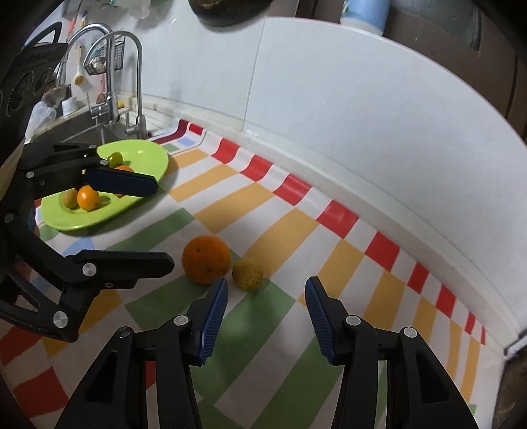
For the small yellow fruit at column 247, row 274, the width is 1.0 inches.
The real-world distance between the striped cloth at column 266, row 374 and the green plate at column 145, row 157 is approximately 12.7 inches.
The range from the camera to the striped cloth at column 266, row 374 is 4.8 inches.
